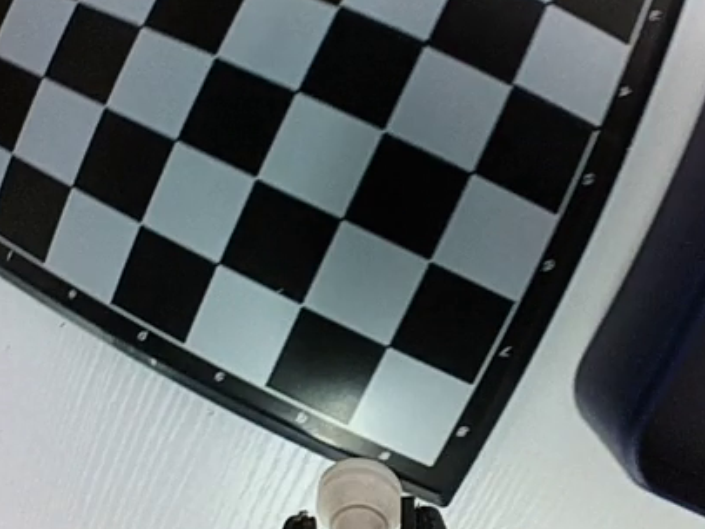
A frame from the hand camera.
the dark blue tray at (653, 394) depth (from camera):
5.9 inches
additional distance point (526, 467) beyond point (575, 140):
1.1 inches
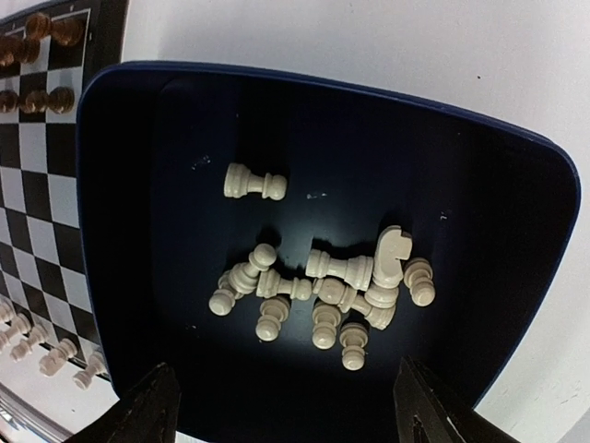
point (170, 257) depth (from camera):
6.9 inches
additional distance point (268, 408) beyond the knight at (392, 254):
1.4 inches
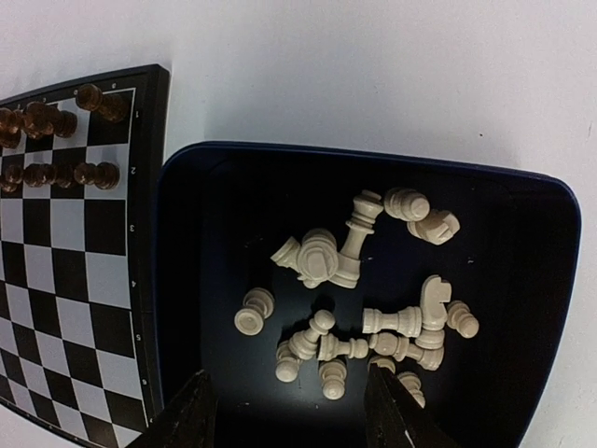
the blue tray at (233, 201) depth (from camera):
6.7 inches
